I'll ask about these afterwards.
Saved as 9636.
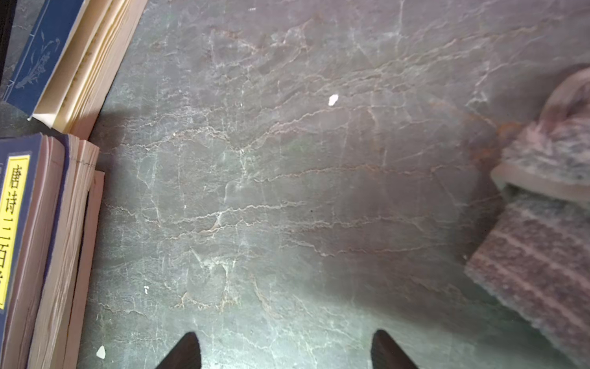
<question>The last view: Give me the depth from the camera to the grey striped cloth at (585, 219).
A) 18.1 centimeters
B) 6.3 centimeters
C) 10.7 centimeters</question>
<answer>C</answer>
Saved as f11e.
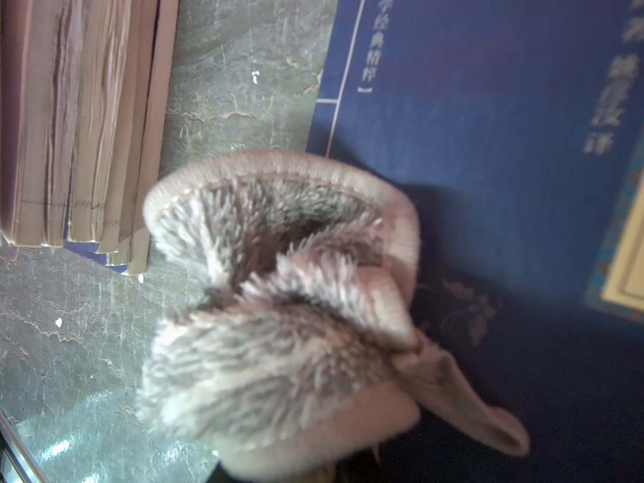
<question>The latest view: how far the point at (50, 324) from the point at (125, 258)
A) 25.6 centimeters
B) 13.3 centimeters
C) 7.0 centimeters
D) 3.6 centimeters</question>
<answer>B</answer>
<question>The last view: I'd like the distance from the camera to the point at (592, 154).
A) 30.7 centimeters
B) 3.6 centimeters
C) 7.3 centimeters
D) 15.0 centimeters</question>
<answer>C</answer>
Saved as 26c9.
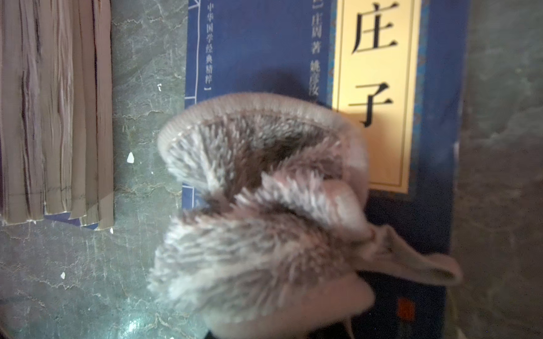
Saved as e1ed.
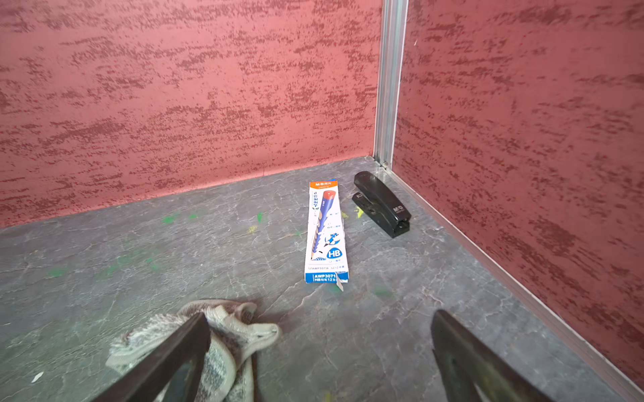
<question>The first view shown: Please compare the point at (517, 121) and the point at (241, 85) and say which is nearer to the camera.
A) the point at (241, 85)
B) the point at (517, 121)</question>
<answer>B</answer>
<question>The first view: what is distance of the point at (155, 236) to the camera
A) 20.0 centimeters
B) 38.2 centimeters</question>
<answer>A</answer>
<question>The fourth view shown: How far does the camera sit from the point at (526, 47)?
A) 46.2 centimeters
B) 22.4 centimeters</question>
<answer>B</answer>
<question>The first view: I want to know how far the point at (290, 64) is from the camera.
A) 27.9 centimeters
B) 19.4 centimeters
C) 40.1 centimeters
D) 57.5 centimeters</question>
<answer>B</answer>
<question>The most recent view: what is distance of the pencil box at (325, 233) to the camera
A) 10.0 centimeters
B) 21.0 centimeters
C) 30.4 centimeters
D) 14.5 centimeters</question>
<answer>C</answer>
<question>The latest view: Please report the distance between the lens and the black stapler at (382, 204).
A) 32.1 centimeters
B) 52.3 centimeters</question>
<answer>A</answer>
